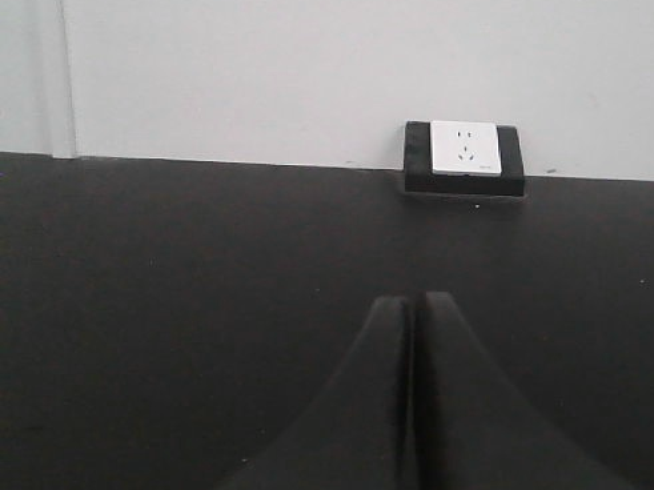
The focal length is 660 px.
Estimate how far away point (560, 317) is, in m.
0.530
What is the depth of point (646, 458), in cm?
38.4
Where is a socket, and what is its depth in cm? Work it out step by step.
Pixel: (466, 147)
Edges: (432, 148), (498, 148)
Span in pixels = 498 - 432 = 66 px
True span ~ 8.4 cm
Depth = focal length * true span / span in pixels = 660 * 8.4 / 66 = 84.0 cm
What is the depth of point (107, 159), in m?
0.840
